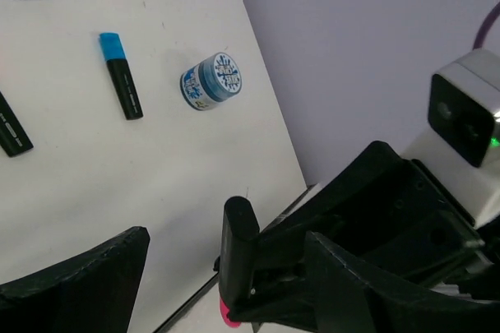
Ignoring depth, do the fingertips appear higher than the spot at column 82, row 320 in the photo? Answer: yes
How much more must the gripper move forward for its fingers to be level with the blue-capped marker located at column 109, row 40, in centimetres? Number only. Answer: 31.1
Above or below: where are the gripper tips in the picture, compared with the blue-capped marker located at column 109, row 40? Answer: below
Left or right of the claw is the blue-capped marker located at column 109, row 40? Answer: left
